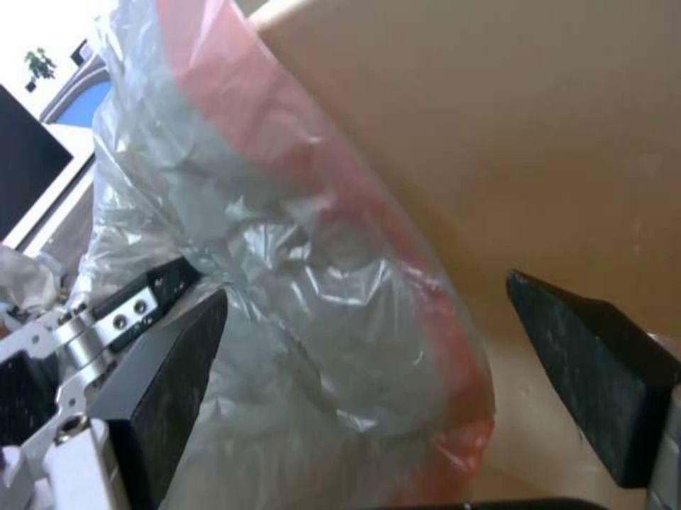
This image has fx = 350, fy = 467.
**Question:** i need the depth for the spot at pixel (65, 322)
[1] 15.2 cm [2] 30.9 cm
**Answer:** 1

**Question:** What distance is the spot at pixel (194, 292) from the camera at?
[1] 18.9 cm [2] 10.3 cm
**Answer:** 1

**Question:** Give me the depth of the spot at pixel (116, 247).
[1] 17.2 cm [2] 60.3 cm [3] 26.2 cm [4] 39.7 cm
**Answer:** 1

